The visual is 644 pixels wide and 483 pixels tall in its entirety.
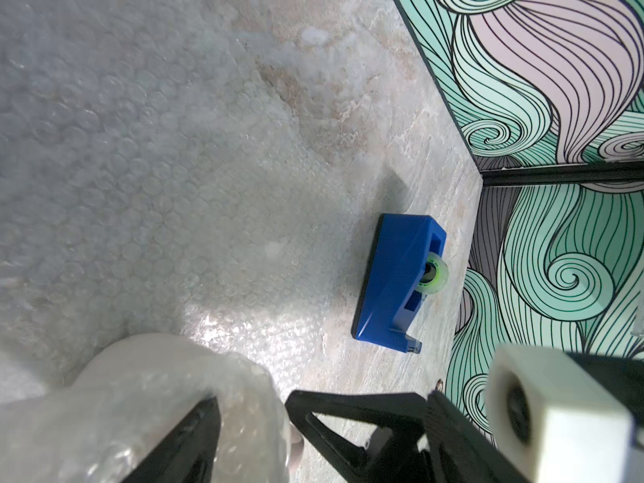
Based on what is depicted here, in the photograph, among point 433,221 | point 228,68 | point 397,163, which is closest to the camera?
point 228,68

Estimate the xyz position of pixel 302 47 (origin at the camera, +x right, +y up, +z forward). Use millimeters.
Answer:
(-17, 159, 241)

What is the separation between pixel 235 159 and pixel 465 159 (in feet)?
1.738

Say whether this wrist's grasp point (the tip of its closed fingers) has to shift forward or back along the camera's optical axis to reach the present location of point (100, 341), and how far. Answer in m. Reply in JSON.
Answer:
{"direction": "forward", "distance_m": 0.060}

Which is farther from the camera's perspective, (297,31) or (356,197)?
(356,197)

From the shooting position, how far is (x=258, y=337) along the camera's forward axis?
0.766ft

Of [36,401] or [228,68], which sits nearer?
[36,401]

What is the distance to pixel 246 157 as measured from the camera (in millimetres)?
212

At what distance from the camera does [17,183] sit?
0.129m

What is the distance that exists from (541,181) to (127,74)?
0.796 metres

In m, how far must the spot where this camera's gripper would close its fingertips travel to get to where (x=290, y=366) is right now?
0.182

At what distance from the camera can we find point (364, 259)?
336 millimetres

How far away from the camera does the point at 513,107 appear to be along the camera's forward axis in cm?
50.0

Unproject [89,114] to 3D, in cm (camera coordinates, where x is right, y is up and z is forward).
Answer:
(-12.4, 6.3, 14.6)

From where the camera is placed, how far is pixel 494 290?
2.184 ft

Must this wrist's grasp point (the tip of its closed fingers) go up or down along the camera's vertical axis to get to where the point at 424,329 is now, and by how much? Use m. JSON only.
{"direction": "down", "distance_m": 0.101}

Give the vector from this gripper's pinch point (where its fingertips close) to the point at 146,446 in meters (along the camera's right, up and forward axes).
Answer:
(-0.068, -0.021, 0.008)

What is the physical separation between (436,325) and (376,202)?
1.075 ft

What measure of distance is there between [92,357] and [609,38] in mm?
626

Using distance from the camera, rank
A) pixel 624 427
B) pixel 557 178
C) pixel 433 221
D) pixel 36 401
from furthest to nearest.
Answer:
pixel 557 178, pixel 433 221, pixel 36 401, pixel 624 427

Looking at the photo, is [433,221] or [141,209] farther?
[433,221]

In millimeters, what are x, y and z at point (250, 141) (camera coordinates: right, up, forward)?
(-56, 73, 213)

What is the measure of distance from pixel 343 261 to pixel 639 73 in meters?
0.498

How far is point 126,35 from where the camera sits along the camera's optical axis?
0.155 m

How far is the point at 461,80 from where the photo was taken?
1.544 feet

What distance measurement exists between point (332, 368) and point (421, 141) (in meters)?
0.332

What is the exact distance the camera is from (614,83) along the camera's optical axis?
410mm
